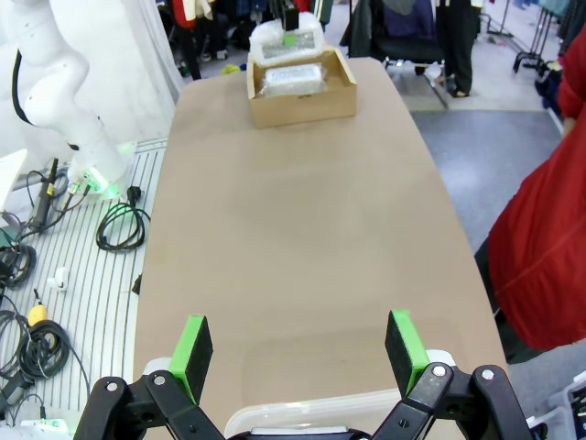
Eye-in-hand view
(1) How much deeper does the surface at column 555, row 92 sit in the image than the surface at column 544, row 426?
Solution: 118.5 centimetres
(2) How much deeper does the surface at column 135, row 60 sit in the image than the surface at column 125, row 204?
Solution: 75.3 centimetres
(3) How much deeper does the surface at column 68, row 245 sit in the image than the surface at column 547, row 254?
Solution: 34.7 centimetres
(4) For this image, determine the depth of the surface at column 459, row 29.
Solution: 191.3 centimetres
